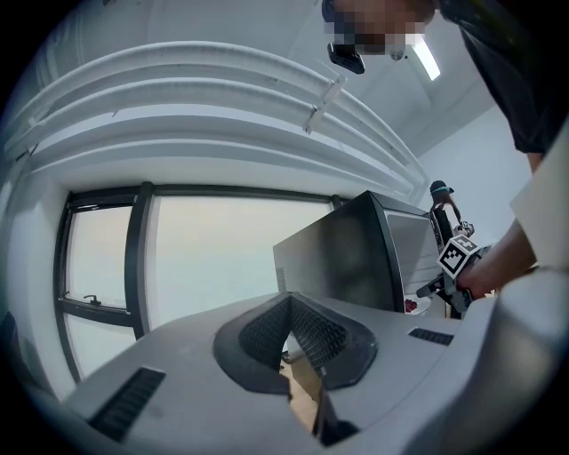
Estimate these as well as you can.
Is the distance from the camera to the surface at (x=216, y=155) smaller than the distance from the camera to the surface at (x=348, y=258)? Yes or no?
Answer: no
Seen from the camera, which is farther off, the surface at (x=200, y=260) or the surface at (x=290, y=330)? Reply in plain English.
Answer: The surface at (x=200, y=260) is further away.
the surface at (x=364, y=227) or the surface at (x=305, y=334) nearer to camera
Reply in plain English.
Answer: The surface at (x=305, y=334) is in front.
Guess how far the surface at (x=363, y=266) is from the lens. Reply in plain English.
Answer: Roughly 14.5 centimetres.
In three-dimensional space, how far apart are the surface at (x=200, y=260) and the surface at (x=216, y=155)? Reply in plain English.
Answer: 66.2 centimetres
